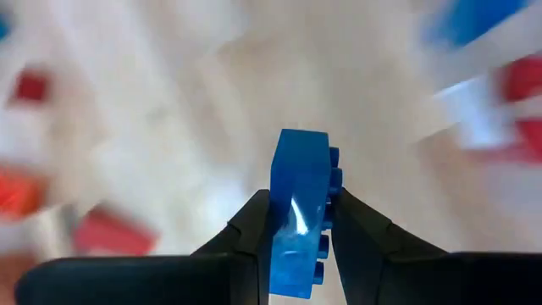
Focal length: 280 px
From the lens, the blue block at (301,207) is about 9 centimetres away.
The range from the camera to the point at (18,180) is 24 centimetres.
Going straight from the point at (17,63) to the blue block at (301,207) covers 31 centimetres.
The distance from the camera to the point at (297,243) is 9 centimetres.
